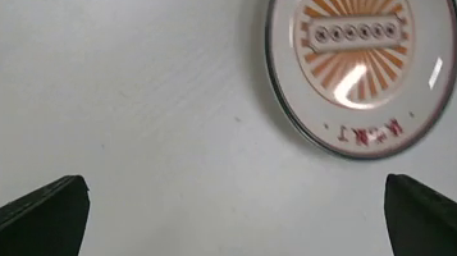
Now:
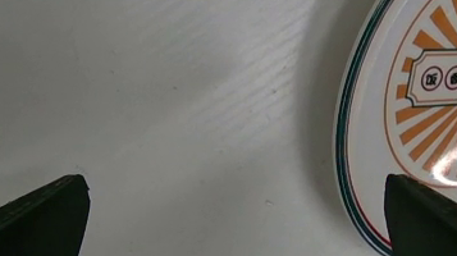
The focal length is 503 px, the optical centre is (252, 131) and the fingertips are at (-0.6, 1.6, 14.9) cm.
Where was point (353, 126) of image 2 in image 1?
[278, 64]
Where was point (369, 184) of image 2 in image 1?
[298, 102]
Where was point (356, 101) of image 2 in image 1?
[276, 50]
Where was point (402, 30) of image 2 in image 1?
[293, 5]
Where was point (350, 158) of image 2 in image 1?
[280, 81]
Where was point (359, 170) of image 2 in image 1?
[288, 91]
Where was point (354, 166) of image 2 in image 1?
[284, 87]
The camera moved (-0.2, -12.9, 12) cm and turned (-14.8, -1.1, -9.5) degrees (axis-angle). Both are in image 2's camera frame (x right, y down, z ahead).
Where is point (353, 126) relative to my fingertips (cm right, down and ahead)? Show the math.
In image 1: (278, 64)
Lens distortion: small
Without the rotation = (278, 64) rotated by (14.8, 1.1, 9.5) degrees = (313, -69)
Disparity in y = -69 − 126 = -195 px
Pixels from centre = -69 − 131 = -200 px
Depth = (focal length × move down − pixels from centre × move ahead) / disparity = (503 × (-12.9) − (-200) × 12) / (-195) = (-6488.7 − (-2400)) / (-195) = -4088.7 / (-195) = 21.0 cm
Right of the camera = (x − centre x) × depth / focal length = (353 − 252) × 21.0 / 503 = 4.2 cm
Down from the camera = (y − centre y) × depth / focal length = (126 − 131) × 21.0 / 503 = -0.2 cm
From the fingertips = (right, down, depth) − fingertips = (4.2, -0.2, 21.0) − (-0.6, 1.6, 14.9) = (4.8, -1.8, 6.1) cm
Is that point where the fingertips would close? no
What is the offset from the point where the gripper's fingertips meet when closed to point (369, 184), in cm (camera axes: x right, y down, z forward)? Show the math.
In image 1: (298, 102)
Lens distortion: small
Without the rotation = (298, 102) rotated by (14.8, 1.1, 9.5) degrees = (326, -24)
Disparity in y = -24 − 184 = -208 px
Pixels from centre = -24 − 131 = -155 px
Depth = (focal length × move down − pixels from centre × move ahead) / disparity = (503 × (-12.9) − (-155) × 12) / (-208) = (-6488.7 − (-1860)) / (-208) = -4628.7 / (-208) = 22.3 cm
Right of the camera = (x − centre x) × depth / focal length = (369 − 252) × 22.3 / 503 = 5.2 cm
Down from the camera = (y − centre y) × depth / focal length = (184 − 131) × 22.3 / 503 = 2.3 cm
From the fingertips = (right, down, depth) − fingertips = (5.2, 2.3, 22.3) − (-0.6, 1.6, 14.9) = (5.8, 0.7, 7.4) cm
Is that point where the fingertips would close? no
